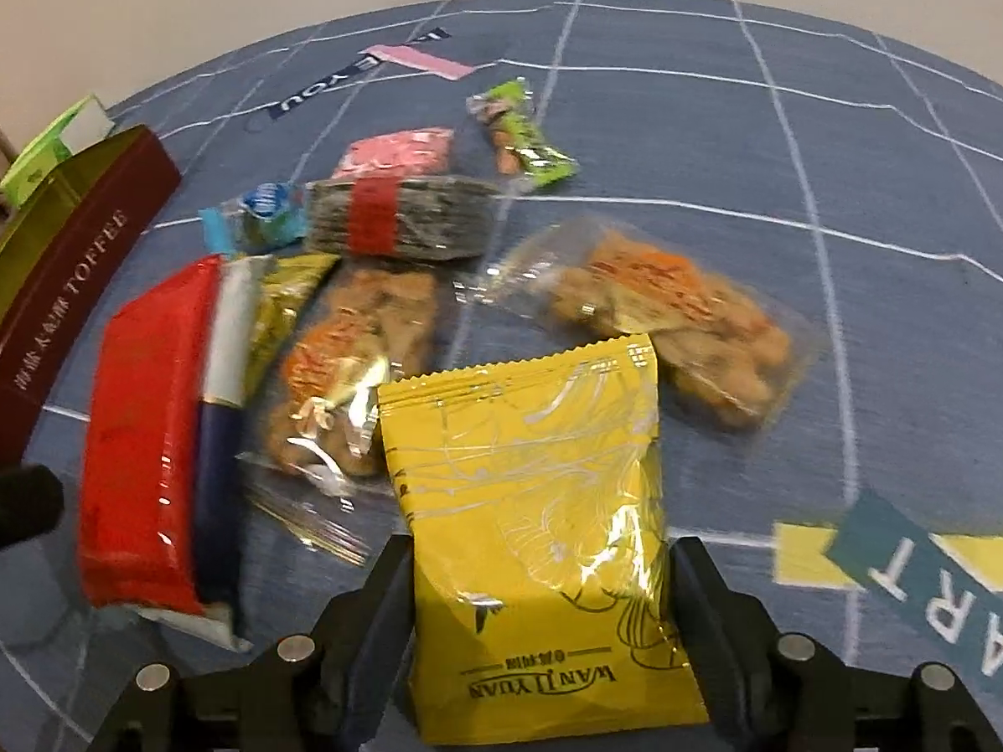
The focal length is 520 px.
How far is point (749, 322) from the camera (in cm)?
13.5
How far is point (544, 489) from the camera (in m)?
0.113
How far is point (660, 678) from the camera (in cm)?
9.7
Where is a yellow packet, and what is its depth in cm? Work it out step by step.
Pixel: (525, 467)
Endpoints: (415, 565), (663, 529)
Apparent size = √((663 - 415)² + (565 - 529)²) = 251 px
True size ≈ 5.4 cm
Depth = focal length × true size / apparent size = 520 × 5.4 / 251 = 11.2 cm
